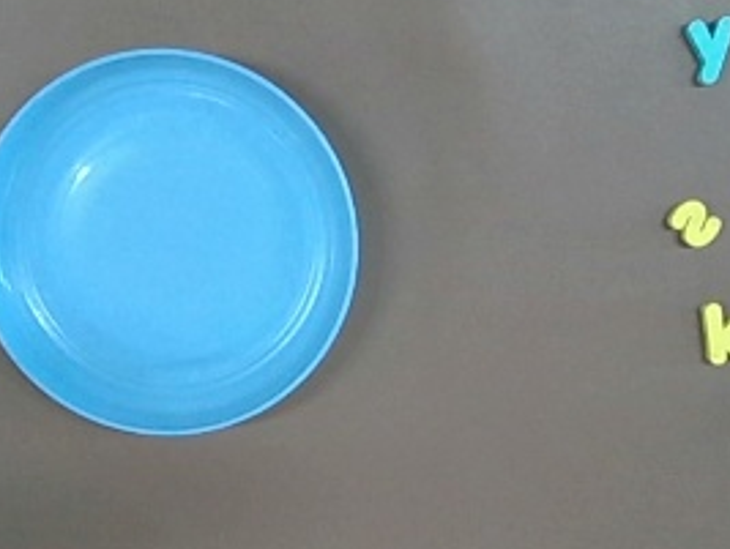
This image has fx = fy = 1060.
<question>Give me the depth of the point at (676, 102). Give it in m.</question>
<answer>about 0.557 metres</answer>
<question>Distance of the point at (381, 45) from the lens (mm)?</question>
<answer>about 549 millimetres</answer>
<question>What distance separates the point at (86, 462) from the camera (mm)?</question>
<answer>about 573 millimetres</answer>
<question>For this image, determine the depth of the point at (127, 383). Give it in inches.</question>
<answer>about 21.9 inches</answer>
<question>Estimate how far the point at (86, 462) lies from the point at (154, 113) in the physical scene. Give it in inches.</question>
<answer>about 7.6 inches</answer>
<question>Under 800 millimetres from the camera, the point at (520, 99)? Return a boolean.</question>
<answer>true</answer>
